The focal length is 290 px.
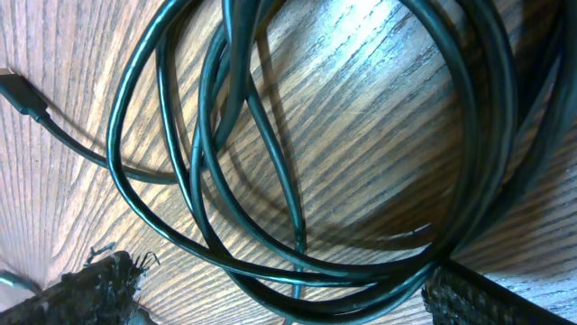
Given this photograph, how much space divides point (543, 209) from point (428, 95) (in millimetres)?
42

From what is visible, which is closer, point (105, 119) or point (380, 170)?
point (380, 170)

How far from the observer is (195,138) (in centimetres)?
10.7

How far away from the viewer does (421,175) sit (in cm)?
8.4

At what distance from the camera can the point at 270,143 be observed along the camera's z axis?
9.7cm

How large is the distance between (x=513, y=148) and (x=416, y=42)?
0.036 m

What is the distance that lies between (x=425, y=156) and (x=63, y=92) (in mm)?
163

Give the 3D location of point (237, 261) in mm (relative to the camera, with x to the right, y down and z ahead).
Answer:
(-18, 38, 112)

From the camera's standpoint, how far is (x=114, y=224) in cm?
18.2

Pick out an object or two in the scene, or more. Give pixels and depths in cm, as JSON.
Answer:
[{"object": "coil", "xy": [297, 274], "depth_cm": 10.6}]

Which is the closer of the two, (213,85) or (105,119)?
(213,85)

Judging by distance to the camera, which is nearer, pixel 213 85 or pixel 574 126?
pixel 574 126

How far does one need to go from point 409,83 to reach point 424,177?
0.027 metres

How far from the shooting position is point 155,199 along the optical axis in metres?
0.150

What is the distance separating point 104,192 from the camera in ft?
0.556

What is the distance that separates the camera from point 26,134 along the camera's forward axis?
17.9 cm

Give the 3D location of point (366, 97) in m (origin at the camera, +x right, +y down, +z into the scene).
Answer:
(0.022, -0.018, 0.081)

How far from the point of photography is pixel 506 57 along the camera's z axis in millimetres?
62
